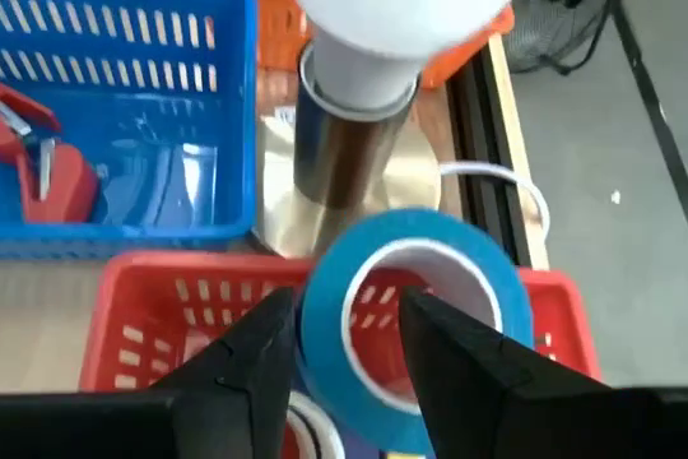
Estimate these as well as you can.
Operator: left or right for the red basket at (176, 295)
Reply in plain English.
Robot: Measured against the claw, the red basket at (176, 295) lies left.
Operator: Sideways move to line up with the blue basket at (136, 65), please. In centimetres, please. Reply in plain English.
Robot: Relative to the jaws, the side-to-side position of the blue basket at (136, 65) is 9.5 cm to the left.
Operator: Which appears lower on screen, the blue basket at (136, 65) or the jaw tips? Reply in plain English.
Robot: The jaw tips are lower in the photo.
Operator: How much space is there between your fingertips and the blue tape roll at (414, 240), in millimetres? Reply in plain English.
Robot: The blue tape roll at (414, 240) sits 23 mm from the gripper's fingertips.
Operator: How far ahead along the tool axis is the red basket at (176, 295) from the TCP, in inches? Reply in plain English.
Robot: Moving straight along its axis, the tool tip reaches the level of the red basket at (176, 295) after 0.9 in.
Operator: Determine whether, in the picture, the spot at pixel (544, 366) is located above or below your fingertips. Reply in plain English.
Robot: In the picture, the spot at pixel (544, 366) is below the fingertips.
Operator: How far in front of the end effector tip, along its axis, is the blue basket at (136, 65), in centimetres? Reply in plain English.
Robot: The forward distance from the fingertips along the tool axis to the blue basket at (136, 65) is 11.3 cm.
